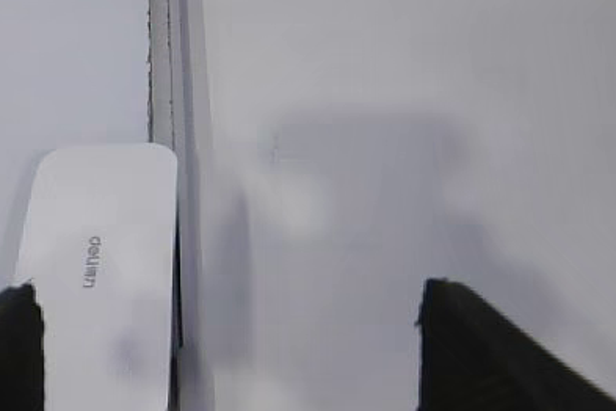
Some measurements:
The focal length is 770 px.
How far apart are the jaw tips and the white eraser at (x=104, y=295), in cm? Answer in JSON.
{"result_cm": 17.2}
